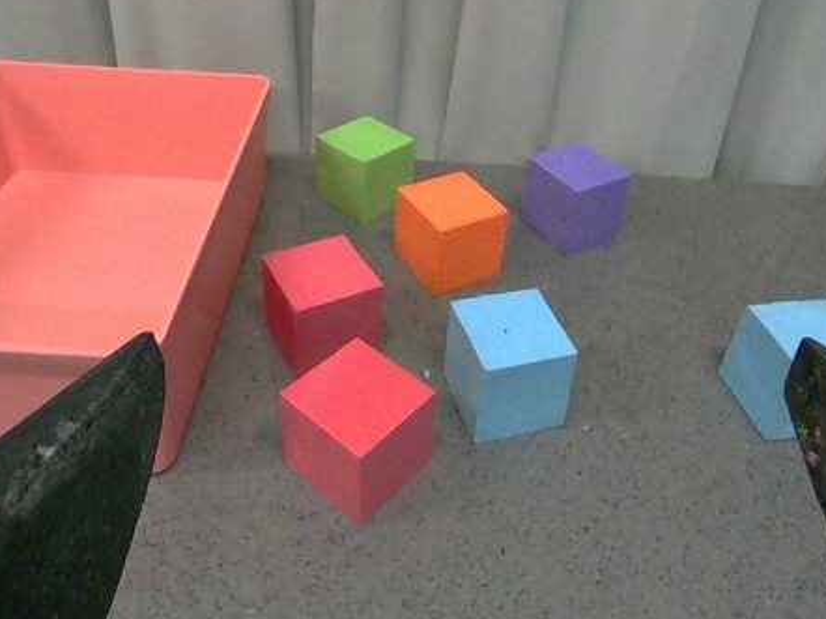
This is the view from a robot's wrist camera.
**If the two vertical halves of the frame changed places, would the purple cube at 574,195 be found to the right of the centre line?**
no

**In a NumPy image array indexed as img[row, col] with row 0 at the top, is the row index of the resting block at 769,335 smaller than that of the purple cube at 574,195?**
no

